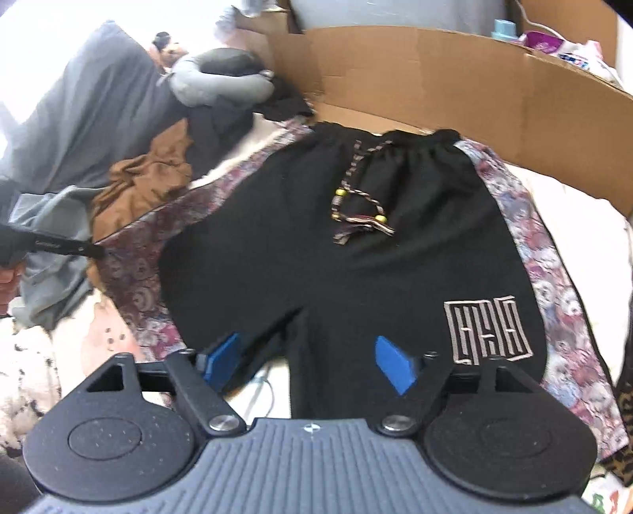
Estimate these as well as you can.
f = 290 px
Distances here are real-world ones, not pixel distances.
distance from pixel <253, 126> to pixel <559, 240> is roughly 647 millimetres
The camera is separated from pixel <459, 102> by 437 millimetres.
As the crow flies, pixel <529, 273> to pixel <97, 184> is 946 millimetres.
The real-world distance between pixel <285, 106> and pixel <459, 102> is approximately 444 millimetres.
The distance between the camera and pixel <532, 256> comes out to 307 millimetres.
